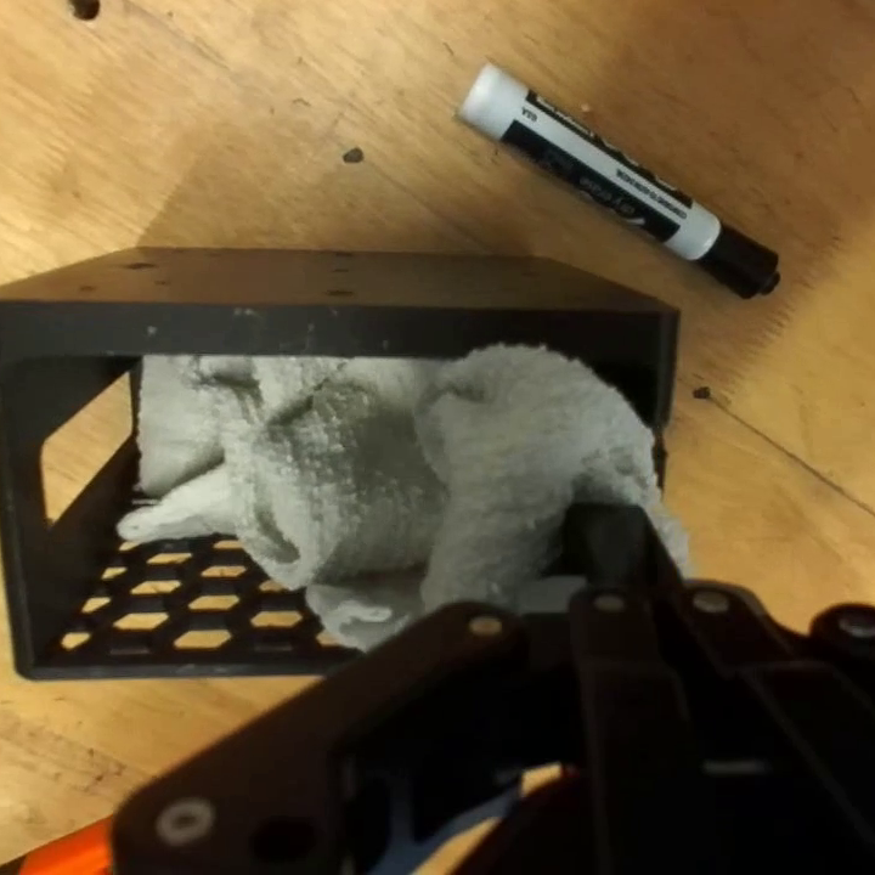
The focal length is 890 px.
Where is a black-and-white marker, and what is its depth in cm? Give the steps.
Location: (620, 181)
Edges: (470, 88), (778, 282)
Size in the image = sqrt((778 - 470)^2 + (282 - 88)^2) = 364 px
Actual size: about 11.8 cm
Depth = focal length * actual size / size in the image = 890 * 11.8 / 364 = 28.9 cm
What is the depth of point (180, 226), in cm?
28.7
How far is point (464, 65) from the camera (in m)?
0.282
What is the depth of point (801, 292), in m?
0.314
